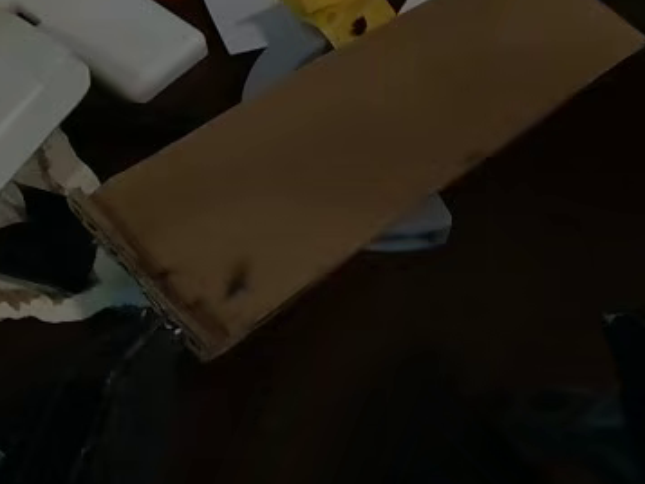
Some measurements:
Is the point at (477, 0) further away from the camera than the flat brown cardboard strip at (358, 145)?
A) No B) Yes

B) Yes

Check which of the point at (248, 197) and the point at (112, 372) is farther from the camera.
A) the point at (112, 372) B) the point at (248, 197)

B) the point at (248, 197)

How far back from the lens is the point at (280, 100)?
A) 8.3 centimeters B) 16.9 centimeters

B) 16.9 centimeters

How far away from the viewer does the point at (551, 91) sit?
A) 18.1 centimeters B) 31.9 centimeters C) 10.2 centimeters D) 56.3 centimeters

A) 18.1 centimeters

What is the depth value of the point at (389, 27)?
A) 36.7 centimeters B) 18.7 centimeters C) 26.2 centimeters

B) 18.7 centimeters

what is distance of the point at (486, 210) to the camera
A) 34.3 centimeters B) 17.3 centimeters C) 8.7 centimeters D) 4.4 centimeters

B) 17.3 centimeters

